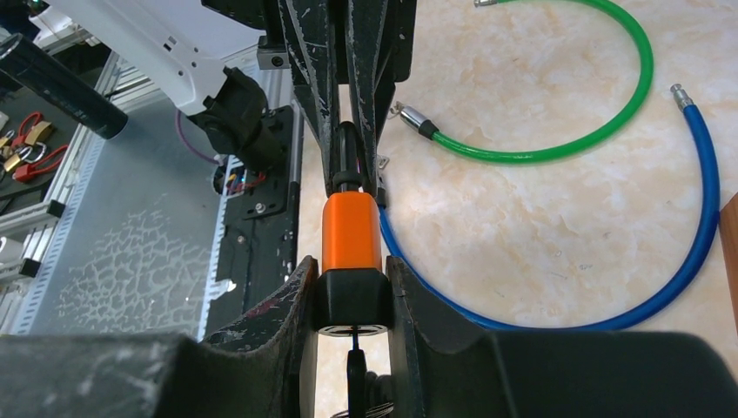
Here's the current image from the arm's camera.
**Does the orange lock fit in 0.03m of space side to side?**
yep

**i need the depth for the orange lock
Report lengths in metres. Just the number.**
0.112

